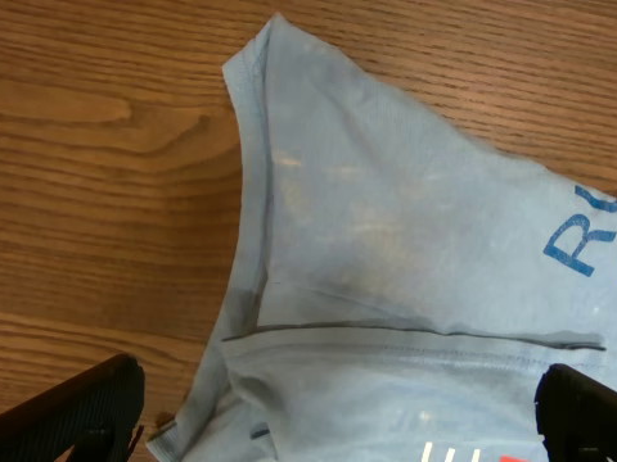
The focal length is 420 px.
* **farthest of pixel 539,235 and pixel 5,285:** Pixel 5,285.
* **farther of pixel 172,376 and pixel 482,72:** Pixel 172,376.
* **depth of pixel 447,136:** 8.1 in.
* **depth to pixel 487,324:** 8.4 in.
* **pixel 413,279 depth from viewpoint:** 8.6 in.
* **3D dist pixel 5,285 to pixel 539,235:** 11.2 in.
